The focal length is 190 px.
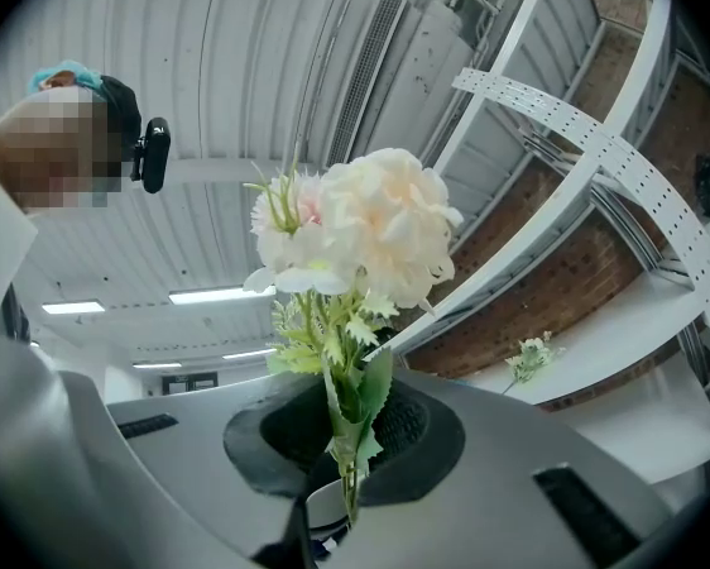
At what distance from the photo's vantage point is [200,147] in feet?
3.189

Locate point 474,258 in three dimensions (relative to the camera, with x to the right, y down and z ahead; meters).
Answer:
(0.832, -0.172, 1.203)

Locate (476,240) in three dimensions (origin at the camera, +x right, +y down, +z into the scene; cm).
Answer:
(83.7, -28.9, 116.4)

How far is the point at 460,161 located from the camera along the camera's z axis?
2.173 ft

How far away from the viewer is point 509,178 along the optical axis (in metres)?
0.828

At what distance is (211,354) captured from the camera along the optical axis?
376.5cm

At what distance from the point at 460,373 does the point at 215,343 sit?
15.668 feet

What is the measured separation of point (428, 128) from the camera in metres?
1.115

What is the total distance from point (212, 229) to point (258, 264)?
0.744m

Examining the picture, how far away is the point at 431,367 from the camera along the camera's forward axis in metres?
1.662

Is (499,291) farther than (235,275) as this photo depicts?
No

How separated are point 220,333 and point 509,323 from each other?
455.2 centimetres

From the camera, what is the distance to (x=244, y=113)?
2.996 feet

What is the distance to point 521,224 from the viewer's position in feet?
2.890

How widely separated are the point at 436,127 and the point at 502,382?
166.7 centimetres

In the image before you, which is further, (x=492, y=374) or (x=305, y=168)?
(x=305, y=168)

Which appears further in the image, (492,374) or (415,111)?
(415,111)

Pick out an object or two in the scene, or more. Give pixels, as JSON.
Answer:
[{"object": "stems", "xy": [348, 436]}]
